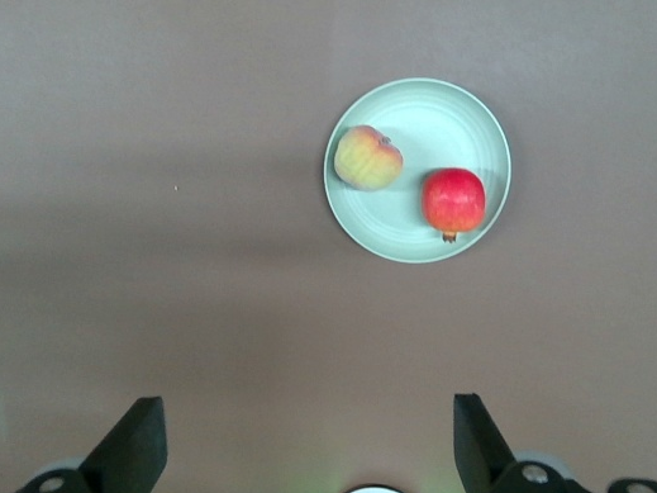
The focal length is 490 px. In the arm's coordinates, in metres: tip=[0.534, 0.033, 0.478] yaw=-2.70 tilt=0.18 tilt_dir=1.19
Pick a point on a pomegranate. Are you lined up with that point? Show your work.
Pomegranate: at (453, 194)
Spot straight below the gripper: (377, 190)
Error right in the picture ≈ 0.086 m
Error up in the picture ≈ -0.001 m
Picture right, in the arm's axes = (cos(yaw), sin(yaw)) = (cos(-2.70), sin(-2.70)) = (-0.904, -0.427)
Picture up, in the arm's axes = (-sin(yaw), cos(yaw)) = (0.427, -0.904)
Move = error right × picture right + error up × picture up = 0.086 × (-0.904, -0.427) + (-0.001) × (0.427, -0.904) = (-0.078, -0.036) m
Goal = tip + move = (0.534, 0.033) + (-0.078, -0.036) = (0.456, -0.003) m
Distance to move = √((-0.078)² + (-0.036)²) = 0.086 m
Lined up (within 0.02 m)? 0.086 ≥ 0.02, so no
